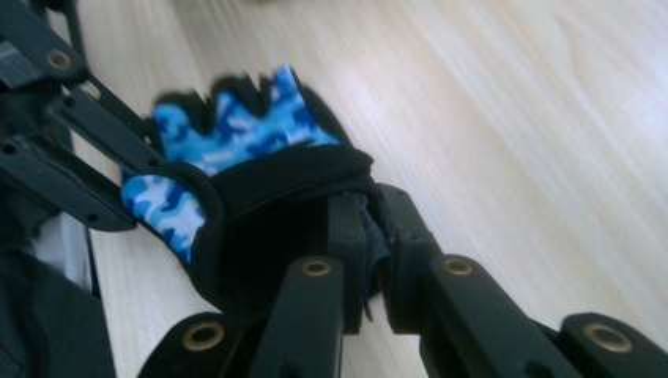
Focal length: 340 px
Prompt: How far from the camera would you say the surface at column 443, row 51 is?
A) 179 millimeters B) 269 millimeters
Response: A)

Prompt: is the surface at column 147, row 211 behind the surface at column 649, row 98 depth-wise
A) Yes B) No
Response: B)

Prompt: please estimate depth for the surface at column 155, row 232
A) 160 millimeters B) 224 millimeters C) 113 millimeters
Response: C)

